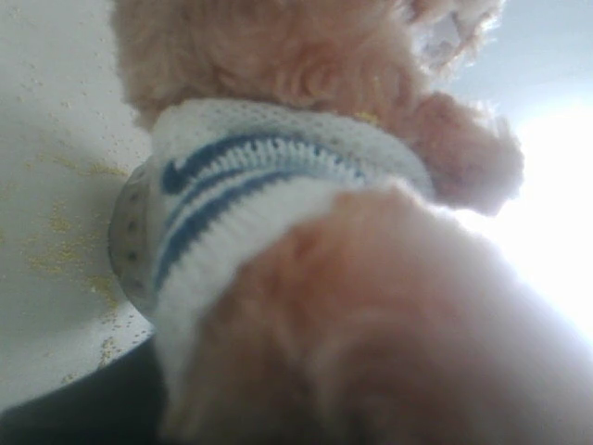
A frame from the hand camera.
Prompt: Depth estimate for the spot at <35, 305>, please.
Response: ~24.1 cm

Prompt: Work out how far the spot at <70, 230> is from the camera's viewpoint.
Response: ~26.9 cm

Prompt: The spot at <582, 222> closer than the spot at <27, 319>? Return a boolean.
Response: False

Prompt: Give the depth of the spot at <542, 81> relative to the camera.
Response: ~86.0 cm

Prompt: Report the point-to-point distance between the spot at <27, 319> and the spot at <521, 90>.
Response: ~90.3 cm

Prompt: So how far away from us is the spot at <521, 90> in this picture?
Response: ~88.1 cm

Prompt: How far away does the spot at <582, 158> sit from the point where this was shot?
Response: ~92.8 cm

